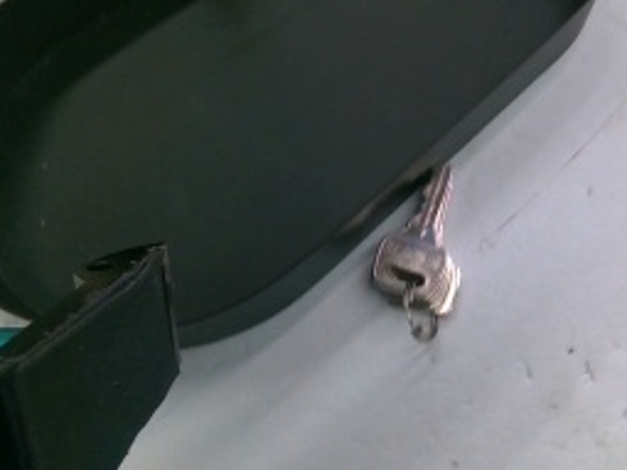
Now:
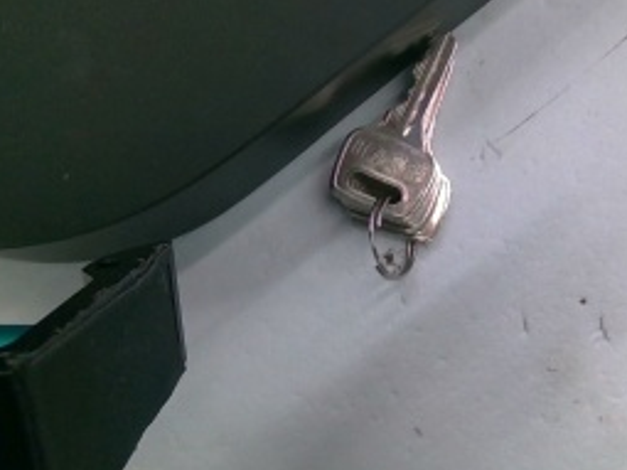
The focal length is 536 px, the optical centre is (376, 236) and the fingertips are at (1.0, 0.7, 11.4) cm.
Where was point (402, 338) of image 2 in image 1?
[435, 390]
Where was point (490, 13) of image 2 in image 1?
[474, 147]
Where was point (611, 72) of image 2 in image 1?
[567, 181]
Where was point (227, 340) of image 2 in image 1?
[300, 402]
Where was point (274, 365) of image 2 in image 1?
[337, 418]
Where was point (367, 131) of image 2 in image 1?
[394, 236]
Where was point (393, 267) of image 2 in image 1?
[423, 334]
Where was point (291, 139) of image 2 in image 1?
[339, 247]
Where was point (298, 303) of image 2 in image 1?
[353, 369]
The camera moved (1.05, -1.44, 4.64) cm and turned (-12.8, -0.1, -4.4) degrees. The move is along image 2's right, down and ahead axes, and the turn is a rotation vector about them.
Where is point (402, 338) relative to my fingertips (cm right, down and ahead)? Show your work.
Match in image 1: (435, 390)
Lens distortion: small
With the camera's turn undone = (435, 390) rotated by (12.8, 0.1, 4.4) degrees = (427, 270)
Shift in y = 270 - 338 = -68 px
Pixels from centre = 270 - 236 = 34 px
Depth = (focal length * move down - pixels from centre * move ahead) / shift = (536 * (-1.44) - 34 * 4.64) / (-68) = (-771.84 - 157.76) / (-68) = -929.6 / (-68) = 13.7 cm
Right of the camera = (x - centre x) * depth / focal length = (402 - 376) * 13.7 / 536 = 0.7 cm
Down from the camera = (y - centre y) * depth / focal length = (338 - 236) * 13.7 / 536 = 2.6 cm
From the fingertips = (right, down, depth) - fingertips = (0.7, 2.6, 13.7) - (1.0, 0.7, 11.4) = (-0.3, 1.9, 2.3) cm
Between the fingers? no
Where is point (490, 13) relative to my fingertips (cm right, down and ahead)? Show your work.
Match in image 1: (474, 147)
Lens distortion: small
With the camera's turn undone = (474, 147) rotated by (12.8, 0.1, 4.4) degrees = (493, 26)
Shift in y = 26 - 13 = 13 px
Pixels from centre = 26 - 236 = -210 px
Depth = (focal length * move down - pixels from centre * move ahead) / shift = (536 * (-1.44) - (-210) * 4.64) / 13 = (-771.84 - (-974.4)) / 13 = 202.56 / 13 = 15.6 cm
Right of the camera = (x - centre x) * depth / focal length = (490 - 376) * 15.6 / 536 = 3.3 cm
Down from the camera = (y - centre y) * depth / focal length = (13 - 236) * 15.6 / 536 = -6.5 cm
From the fingertips = (right, down, depth) - fingertips = (3.3, -6.5, 15.6) - (1.0, 0.7, 11.4) = (2.3, -7.2, 4.2) cm
Between the fingers? no
